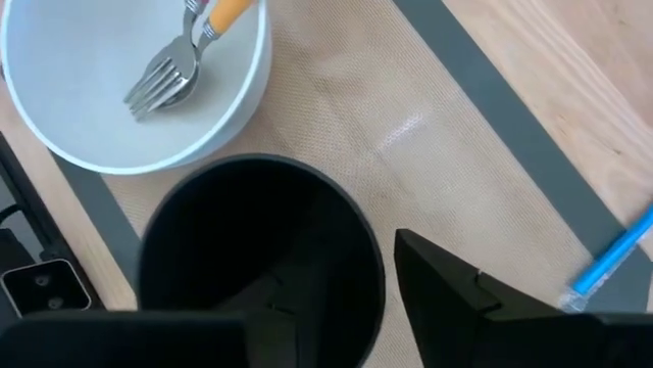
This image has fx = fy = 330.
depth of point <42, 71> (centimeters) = 19.1
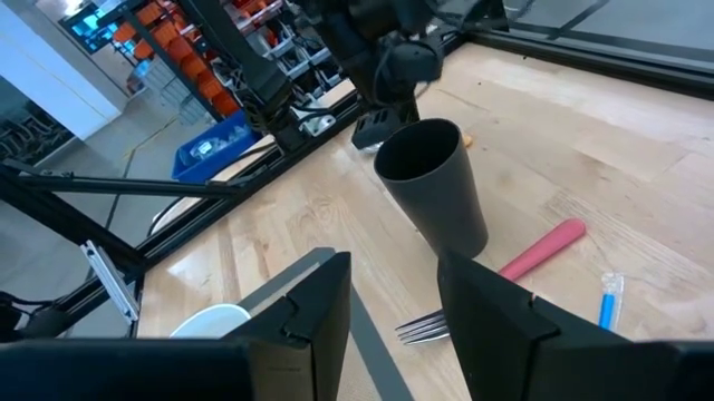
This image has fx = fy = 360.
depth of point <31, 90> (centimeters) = 413.0
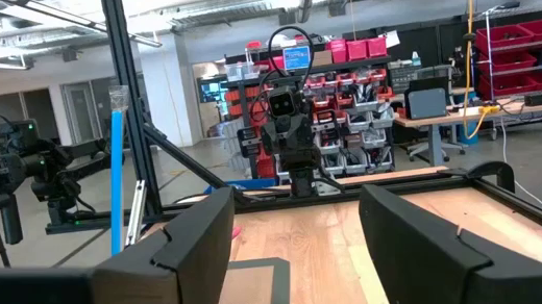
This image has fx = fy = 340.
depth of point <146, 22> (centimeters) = 482.9
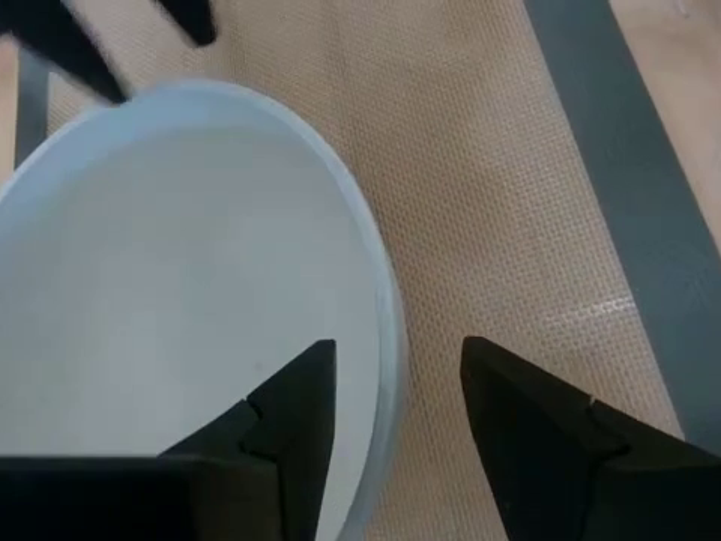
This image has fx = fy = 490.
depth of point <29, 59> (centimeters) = 29.0
